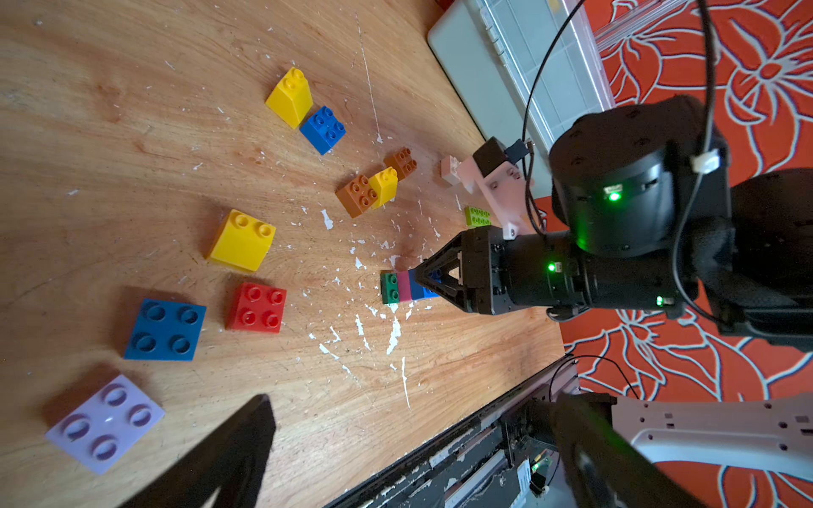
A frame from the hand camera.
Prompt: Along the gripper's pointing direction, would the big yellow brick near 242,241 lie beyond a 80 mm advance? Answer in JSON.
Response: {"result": true}

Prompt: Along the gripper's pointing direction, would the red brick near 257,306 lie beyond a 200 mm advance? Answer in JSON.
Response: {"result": false}

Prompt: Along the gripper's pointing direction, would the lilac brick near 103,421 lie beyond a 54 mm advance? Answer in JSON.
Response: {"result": false}

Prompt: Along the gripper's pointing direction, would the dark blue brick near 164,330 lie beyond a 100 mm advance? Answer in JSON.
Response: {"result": false}

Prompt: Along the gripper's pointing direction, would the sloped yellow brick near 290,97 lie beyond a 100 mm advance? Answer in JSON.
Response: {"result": true}

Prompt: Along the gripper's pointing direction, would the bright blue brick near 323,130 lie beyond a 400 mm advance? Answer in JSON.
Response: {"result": false}

